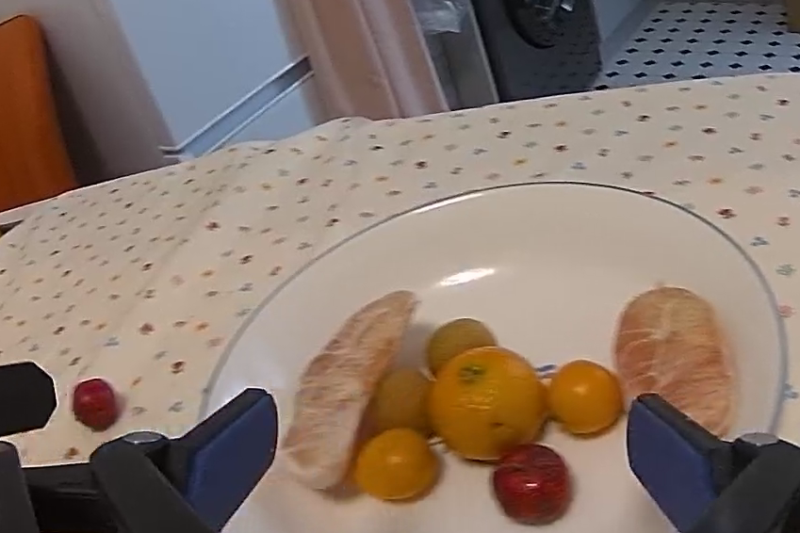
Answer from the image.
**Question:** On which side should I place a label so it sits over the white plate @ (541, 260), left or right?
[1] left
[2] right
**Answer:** [2]

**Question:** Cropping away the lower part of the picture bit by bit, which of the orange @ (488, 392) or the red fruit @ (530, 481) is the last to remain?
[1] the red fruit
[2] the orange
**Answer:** [2]

